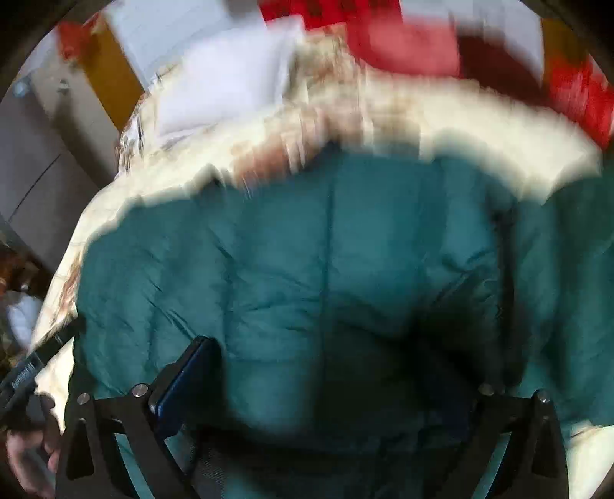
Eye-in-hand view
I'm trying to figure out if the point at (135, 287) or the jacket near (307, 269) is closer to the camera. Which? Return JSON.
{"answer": "jacket near (307, 269)"}
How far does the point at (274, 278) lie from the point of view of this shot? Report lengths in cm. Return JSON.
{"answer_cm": 14.5}
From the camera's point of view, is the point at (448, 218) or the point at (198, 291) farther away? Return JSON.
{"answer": "point at (198, 291)"}
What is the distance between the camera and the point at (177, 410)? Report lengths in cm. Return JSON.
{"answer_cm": 6.6}
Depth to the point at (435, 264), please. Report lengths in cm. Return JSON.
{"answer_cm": 12.1}
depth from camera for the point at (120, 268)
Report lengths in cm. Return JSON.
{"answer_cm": 19.8}
